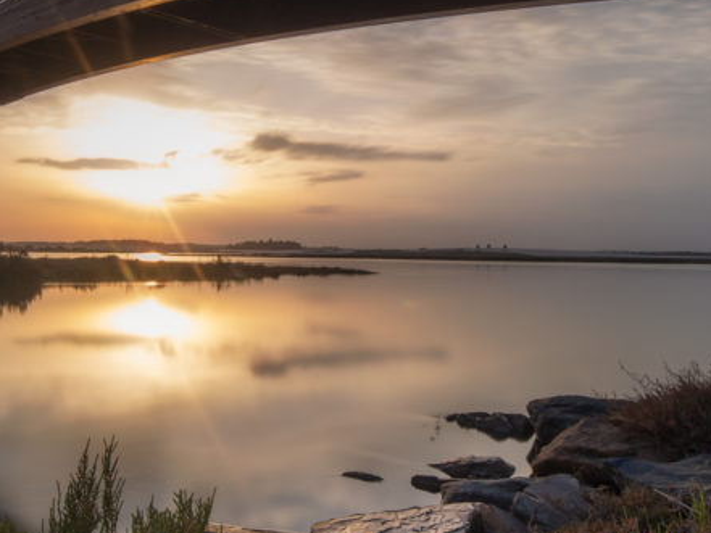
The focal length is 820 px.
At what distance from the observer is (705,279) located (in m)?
57.1

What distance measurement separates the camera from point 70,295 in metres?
31.4

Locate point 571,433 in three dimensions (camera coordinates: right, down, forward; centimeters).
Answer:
(207, 163, 831)

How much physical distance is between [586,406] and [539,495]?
494cm

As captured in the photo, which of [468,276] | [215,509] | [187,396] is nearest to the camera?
[215,509]

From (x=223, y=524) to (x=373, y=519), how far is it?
1.32 metres

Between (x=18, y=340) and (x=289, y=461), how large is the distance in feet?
35.0

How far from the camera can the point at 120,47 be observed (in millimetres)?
13685

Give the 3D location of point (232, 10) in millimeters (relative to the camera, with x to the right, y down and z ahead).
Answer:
(-1748, -3606, 11320)

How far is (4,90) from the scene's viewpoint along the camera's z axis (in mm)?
17845

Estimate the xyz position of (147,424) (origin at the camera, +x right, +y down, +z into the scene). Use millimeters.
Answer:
(-2731, 2047, 10523)

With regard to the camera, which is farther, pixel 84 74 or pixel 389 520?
pixel 84 74

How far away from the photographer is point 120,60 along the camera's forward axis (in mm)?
14078

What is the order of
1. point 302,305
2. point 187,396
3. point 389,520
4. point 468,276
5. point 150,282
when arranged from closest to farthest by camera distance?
point 389,520, point 187,396, point 302,305, point 150,282, point 468,276

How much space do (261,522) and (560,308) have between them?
81.0 feet

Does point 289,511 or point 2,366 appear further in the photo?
point 2,366

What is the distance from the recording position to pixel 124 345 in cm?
1773

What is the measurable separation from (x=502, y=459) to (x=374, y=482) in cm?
160

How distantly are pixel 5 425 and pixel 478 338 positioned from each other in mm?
12796

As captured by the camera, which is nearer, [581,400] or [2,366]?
[581,400]

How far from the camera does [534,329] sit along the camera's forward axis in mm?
23161

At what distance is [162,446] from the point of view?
30.8 feet

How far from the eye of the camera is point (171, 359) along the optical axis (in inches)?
629
